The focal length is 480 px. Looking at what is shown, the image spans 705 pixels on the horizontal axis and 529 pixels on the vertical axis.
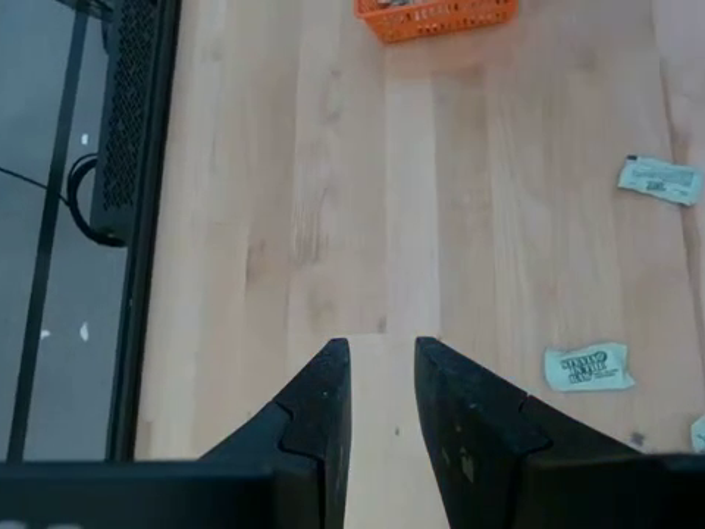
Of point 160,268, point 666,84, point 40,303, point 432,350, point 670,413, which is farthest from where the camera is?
point 40,303

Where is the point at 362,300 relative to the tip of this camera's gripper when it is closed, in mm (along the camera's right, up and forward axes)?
(2, -13, 322)

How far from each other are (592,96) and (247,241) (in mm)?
342

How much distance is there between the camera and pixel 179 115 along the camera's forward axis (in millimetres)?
536

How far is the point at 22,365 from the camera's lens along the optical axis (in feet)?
5.196

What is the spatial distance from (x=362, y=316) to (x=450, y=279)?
8.4 cm

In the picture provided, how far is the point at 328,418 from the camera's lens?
6.8 cm

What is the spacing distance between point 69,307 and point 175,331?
1.357m

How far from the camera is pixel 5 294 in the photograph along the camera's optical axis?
167.6 centimetres

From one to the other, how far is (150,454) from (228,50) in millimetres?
442

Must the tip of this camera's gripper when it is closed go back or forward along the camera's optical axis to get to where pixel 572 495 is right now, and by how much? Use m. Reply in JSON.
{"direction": "back", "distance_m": 0.061}

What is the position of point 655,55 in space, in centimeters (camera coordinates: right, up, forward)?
(25.7, 17.8, 41.2)

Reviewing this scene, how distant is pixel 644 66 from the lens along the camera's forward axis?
1.353ft

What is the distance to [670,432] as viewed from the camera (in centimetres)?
34.8

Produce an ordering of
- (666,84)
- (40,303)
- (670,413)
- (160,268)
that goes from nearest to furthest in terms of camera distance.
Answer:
(670,413)
(666,84)
(160,268)
(40,303)

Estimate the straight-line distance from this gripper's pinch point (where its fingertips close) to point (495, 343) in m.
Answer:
0.308

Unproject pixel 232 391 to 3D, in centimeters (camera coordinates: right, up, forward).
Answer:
(-11.4, -12.0, 44.4)

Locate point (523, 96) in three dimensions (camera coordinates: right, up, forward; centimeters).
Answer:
(15.4, 15.2, 43.5)

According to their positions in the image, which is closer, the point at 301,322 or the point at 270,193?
the point at 301,322

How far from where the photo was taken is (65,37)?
190.1 cm

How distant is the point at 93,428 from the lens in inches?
57.08

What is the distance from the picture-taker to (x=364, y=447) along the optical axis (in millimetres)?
401

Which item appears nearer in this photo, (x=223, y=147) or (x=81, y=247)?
(x=223, y=147)

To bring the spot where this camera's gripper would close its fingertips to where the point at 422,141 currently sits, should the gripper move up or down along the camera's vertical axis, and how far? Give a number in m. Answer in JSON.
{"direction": "up", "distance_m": 0.135}

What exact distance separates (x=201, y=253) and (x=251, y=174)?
97 millimetres

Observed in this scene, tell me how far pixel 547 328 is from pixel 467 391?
339mm

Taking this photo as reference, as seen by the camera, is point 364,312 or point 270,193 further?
point 270,193
